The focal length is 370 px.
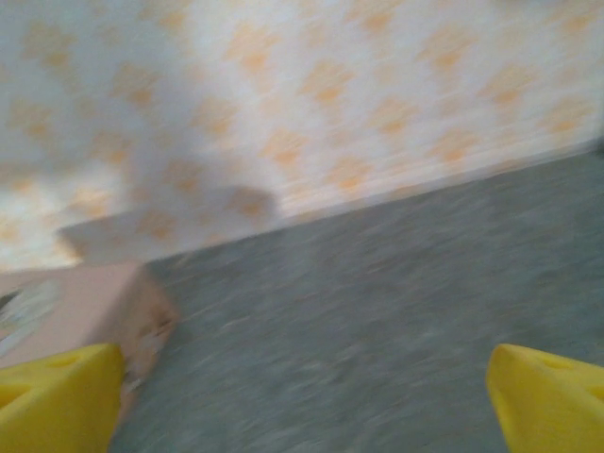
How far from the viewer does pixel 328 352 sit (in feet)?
1.081

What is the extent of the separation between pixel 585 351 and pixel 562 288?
6.3 cm

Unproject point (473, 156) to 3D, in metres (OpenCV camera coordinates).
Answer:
(0.225, -0.090, 0.494)

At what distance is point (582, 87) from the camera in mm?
449

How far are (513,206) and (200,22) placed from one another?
40.3 cm

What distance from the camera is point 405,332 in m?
0.324

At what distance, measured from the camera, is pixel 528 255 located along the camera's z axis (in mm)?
355

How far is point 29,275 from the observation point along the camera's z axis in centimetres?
41.3

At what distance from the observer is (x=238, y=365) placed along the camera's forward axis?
1.130 feet

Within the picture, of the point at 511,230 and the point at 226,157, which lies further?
the point at 226,157

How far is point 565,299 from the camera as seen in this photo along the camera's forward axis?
0.308 meters

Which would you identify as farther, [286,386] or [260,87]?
[260,87]

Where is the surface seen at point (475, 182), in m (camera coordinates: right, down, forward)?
(0.218, -0.053, 0.474)

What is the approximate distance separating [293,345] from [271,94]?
0.287 m

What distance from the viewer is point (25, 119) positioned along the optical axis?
17.58 inches

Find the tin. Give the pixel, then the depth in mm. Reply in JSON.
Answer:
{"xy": [75, 311], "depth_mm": 334}

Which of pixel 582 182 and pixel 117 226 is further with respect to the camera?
pixel 117 226

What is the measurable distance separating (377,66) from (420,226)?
19.4cm
